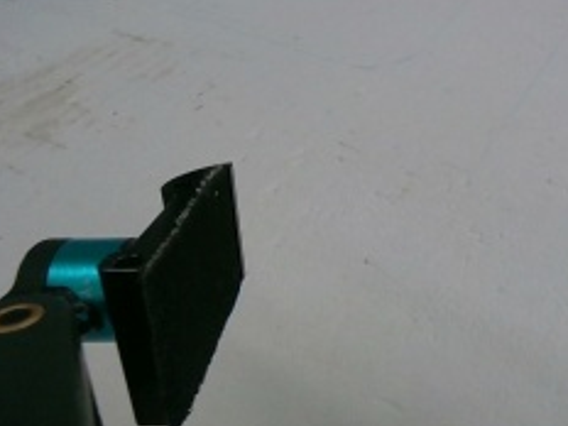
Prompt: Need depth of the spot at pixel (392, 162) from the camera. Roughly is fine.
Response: 10in.

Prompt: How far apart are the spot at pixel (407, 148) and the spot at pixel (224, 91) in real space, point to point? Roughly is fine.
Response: 4in.

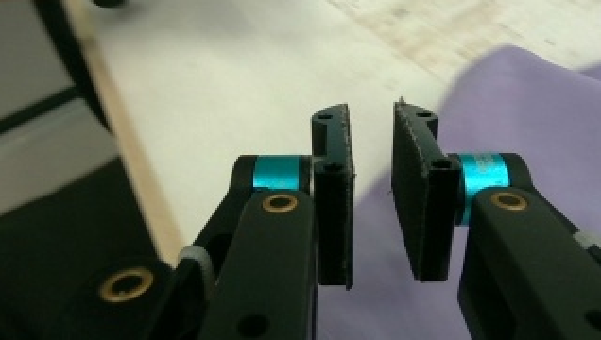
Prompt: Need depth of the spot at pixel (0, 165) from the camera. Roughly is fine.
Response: 50in.

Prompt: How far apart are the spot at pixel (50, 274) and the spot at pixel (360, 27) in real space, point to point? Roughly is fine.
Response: 11in.

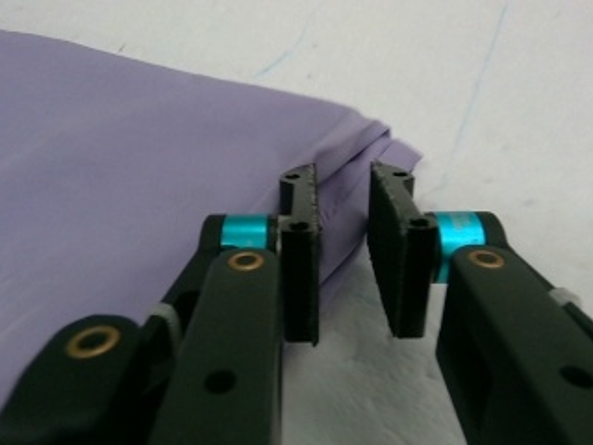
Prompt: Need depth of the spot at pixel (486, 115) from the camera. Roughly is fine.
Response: 5in.

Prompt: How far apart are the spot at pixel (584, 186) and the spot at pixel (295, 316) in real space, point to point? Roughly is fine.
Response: 4in.

